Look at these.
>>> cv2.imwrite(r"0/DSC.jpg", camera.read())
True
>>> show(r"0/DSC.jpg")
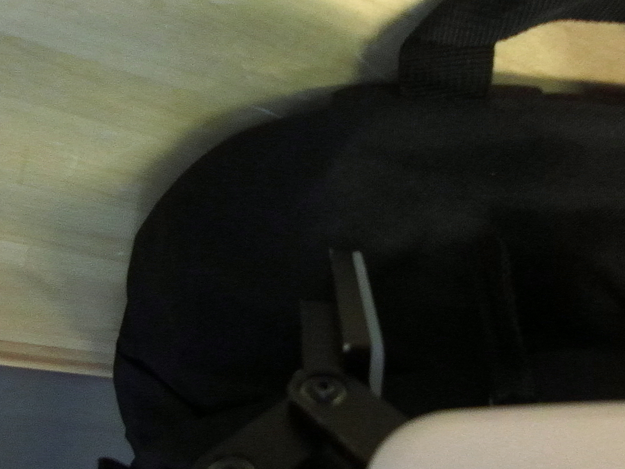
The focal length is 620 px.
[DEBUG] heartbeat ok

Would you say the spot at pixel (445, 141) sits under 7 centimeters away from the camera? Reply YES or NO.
NO.
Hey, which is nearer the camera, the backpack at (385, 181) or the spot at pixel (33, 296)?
The backpack at (385, 181).
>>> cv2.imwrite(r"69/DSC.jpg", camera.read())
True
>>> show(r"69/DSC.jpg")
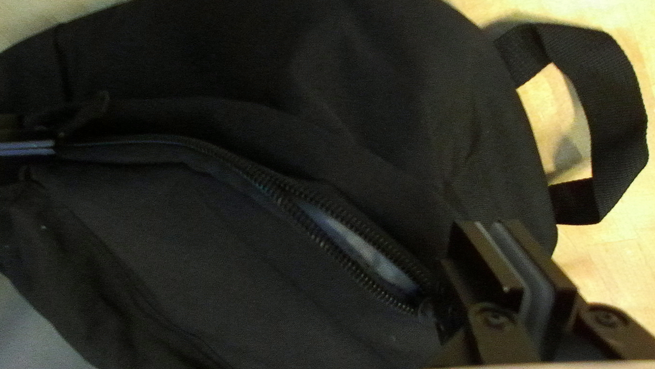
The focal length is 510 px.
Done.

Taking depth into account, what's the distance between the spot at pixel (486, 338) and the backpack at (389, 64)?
About 13.2 centimeters.
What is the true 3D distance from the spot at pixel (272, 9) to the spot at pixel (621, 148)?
About 17.8 centimeters.
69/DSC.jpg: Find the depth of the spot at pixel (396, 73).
About 21.2 centimeters.
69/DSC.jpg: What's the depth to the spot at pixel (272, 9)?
About 23.0 centimeters.
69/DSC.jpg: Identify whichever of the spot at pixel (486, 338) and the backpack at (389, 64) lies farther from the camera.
The backpack at (389, 64).
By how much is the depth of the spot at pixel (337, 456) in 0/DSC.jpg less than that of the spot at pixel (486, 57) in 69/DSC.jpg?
13.6 centimeters.
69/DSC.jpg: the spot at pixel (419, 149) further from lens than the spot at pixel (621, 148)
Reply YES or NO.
NO.
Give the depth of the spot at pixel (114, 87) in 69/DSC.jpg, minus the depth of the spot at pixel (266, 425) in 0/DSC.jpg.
14.5 centimeters.
